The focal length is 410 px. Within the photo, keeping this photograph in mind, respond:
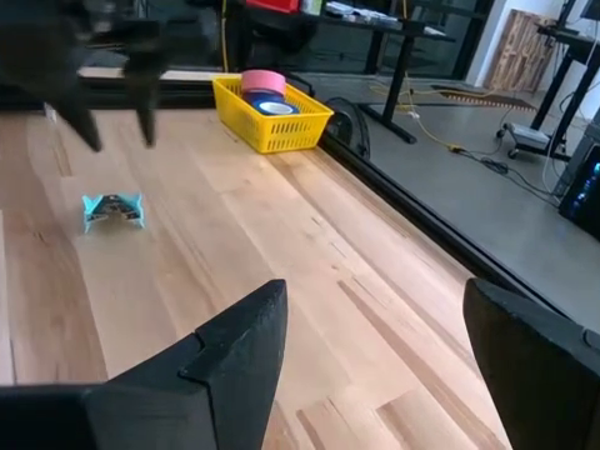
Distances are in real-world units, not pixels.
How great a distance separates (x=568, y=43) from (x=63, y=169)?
3.48 metres

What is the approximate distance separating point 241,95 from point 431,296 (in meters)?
0.41

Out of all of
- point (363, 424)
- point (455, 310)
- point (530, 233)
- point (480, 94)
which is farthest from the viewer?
point (480, 94)

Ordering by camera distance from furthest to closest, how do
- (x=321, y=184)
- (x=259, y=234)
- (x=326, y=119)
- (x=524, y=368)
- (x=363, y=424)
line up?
(x=326, y=119) → (x=321, y=184) → (x=259, y=234) → (x=363, y=424) → (x=524, y=368)

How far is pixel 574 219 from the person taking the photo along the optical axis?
2432mm

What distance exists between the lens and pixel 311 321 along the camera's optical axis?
1.008ft

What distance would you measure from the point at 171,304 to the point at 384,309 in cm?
16.4

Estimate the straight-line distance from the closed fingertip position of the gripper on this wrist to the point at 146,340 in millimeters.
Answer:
214

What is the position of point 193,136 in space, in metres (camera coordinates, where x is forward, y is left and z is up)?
(0.542, 0.136, 0.114)

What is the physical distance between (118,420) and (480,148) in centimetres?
356.7

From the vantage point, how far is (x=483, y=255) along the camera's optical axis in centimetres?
38.7

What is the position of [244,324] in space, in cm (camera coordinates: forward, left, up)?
(7.9, 1.0, -1.9)

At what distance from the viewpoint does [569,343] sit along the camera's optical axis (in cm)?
6.5

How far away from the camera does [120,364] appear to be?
0.26m

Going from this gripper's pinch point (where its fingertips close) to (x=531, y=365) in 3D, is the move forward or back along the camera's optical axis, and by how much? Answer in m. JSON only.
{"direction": "back", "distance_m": 0.036}

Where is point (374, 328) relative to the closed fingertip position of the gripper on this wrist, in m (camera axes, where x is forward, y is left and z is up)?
(0.203, -0.035, -0.062)

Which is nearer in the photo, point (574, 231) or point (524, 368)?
point (524, 368)

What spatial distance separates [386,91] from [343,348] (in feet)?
13.76

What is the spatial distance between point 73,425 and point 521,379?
0.07 meters

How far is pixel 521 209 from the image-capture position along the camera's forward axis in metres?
2.46

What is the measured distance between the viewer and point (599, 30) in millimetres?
2628

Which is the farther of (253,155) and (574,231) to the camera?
(574,231)

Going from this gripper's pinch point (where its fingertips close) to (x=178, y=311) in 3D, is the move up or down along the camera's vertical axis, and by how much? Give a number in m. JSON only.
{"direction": "down", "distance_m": 0.043}

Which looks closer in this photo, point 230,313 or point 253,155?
point 230,313

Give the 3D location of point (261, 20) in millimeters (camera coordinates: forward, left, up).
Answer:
(2426, 219, 1210)

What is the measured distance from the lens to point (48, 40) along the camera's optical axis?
0.765ft

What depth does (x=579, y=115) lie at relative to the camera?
9.974 feet
